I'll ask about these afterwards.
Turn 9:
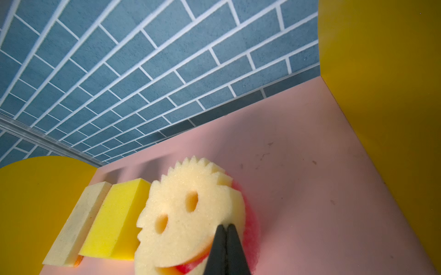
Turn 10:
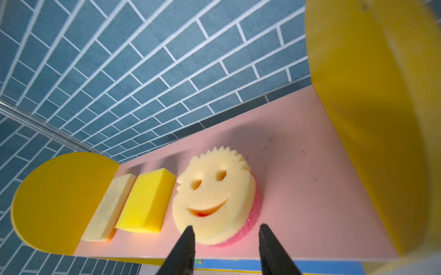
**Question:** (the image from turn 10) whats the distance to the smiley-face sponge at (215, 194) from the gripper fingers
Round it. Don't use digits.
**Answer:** Three inches.

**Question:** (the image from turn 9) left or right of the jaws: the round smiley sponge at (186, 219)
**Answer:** Left.

